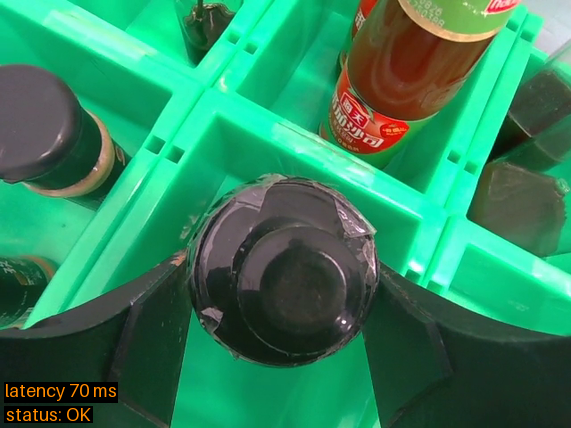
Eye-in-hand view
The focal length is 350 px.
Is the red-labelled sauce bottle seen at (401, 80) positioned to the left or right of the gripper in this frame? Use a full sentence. To grasp the red-labelled sauce bottle seen at (401, 80), the jaws have to slide right.
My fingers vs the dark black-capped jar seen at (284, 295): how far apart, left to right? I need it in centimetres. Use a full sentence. Taken left-right from the claw, the dark black-capped jar seen at (284, 295) is located 0.3 cm to the right.
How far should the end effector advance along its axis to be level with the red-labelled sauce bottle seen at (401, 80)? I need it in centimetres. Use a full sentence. To be level with the red-labelled sauce bottle seen at (401, 80), the gripper must still advance 5.1 cm.
